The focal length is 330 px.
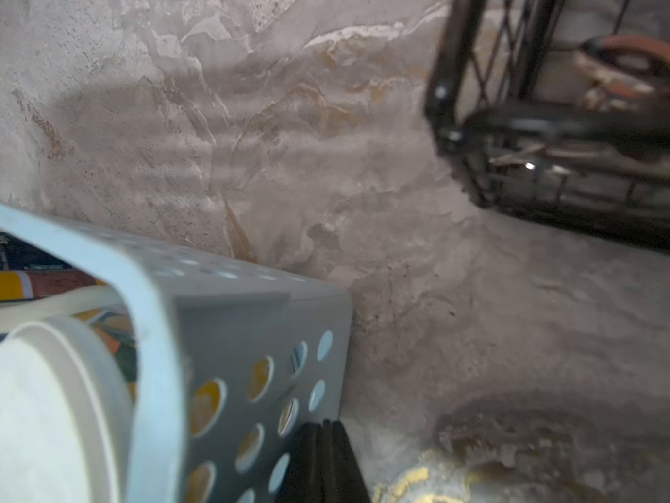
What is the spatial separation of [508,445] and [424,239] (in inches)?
2.49

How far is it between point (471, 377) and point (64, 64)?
1.089 feet

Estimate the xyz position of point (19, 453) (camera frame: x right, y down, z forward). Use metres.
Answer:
(-0.081, 0.048, 0.082)

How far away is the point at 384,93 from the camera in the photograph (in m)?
0.121

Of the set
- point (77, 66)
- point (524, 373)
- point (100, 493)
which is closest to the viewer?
point (100, 493)

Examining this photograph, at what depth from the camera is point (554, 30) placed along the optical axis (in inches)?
3.83

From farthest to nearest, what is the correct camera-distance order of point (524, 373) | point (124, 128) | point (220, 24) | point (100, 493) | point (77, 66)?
point (77, 66)
point (124, 128)
point (220, 24)
point (524, 373)
point (100, 493)

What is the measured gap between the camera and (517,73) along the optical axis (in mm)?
100

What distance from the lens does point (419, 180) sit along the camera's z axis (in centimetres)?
11.4

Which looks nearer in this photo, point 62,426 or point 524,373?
point 62,426

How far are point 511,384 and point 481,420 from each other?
0.046 ft

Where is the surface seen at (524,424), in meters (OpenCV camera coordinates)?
(0.055, 0.047, 0.097)

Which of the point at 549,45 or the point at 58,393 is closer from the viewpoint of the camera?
the point at 58,393

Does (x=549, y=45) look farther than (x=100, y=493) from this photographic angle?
Yes

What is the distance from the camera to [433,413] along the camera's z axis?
0.356ft

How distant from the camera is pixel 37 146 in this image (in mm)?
259

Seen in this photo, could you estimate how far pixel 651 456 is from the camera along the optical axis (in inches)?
3.30

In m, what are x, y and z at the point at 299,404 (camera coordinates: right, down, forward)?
(-0.010, 0.040, 0.091)

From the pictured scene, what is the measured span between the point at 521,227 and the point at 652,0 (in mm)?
62

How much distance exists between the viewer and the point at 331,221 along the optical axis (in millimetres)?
129

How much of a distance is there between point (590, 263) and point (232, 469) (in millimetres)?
102

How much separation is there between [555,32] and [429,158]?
0.153 feet

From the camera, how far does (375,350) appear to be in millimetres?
119
